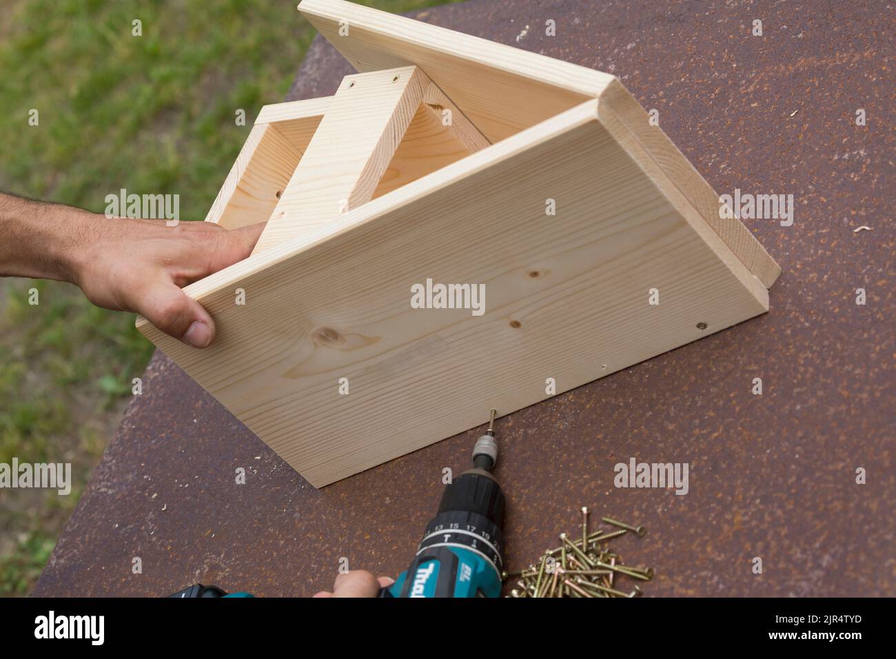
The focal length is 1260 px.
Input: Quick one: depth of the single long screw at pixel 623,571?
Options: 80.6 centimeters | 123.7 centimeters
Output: 80.6 centimeters
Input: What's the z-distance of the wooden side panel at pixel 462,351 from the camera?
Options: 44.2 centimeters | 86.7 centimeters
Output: 86.7 centimeters
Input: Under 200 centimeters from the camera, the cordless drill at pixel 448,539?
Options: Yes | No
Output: Yes
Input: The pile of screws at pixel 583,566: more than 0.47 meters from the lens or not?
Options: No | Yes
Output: Yes
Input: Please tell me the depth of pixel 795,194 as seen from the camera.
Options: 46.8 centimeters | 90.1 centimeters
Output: 90.1 centimeters
